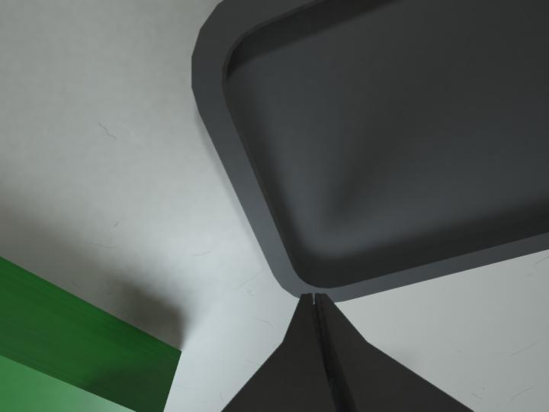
> Looking at this photo, is pixel <214, 249> or pixel <254, 178> farther from where the picture was taken? Reply in plain English.
It would be pixel <214, 249>.
> how far away is the tray at <380, 134> from the camera in this shot
Reply in plain English.
Estimated at 89 millimetres.
> Based on this photo, what's the distance between the tray at <380, 134> and the block at <75, 353>? Reply in plain English.
Somewhere around 138 millimetres.
> How far away does the block at <75, 353> sit from the point where this was shot? Reply in plain English.
109 millimetres.
> Estimate how far from the lens pixel <329, 189> is. Reply in plain English.
Its depth is about 98 millimetres.
> depth of pixel <75, 210>
Reply in plain English.
Somewhere near 104 millimetres.
> Estimate how far from the lens pixel <403, 262> is. Reply in plain English.
I'd estimate 106 millimetres.
> what depth is pixel <215, 261> at
Reply in plain English.
Roughly 116 millimetres.
